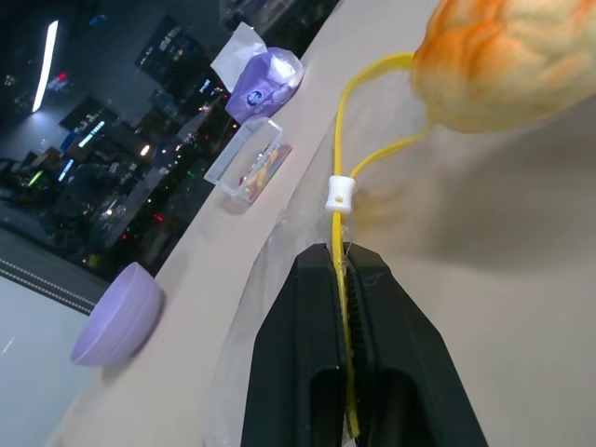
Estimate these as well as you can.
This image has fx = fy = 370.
### distance camera the snack located at <511, 60>
9.7cm

### Work out how far the point at <562, 263> is from the camera's viewpoint.
13.7cm

### Where along the depth axis is the point at <563, 52>, counting from the camera?
9.5cm

